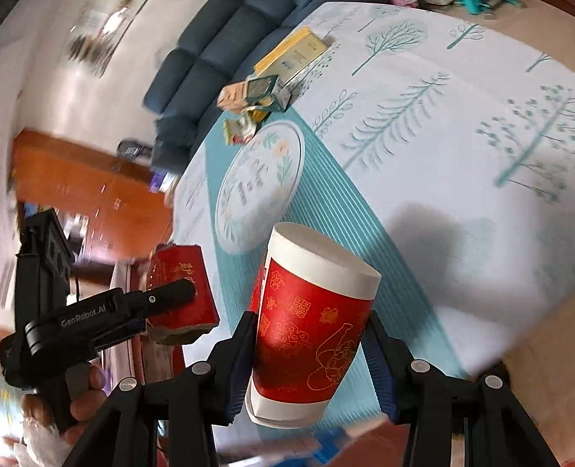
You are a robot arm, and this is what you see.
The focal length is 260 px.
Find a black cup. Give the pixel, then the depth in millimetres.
I don't see the black cup anywhere in the frame.
Camera-to-surface at (218, 393) range? Answer in a sentence.
The surface at (218, 393) lies at roughly 64 millimetres from the camera.
How do the surface at (209, 213) and the red paper cup at (309, 328) compare, which is closer to the camera? Answer in a sentence.
Of the surface at (209, 213) and the red paper cup at (309, 328), the camera is closer to the red paper cup at (309, 328).
So how far away from us is the surface at (381, 83) in this picture? Answer in a sentence.
From the lens, the surface at (381, 83) is about 243 millimetres away.
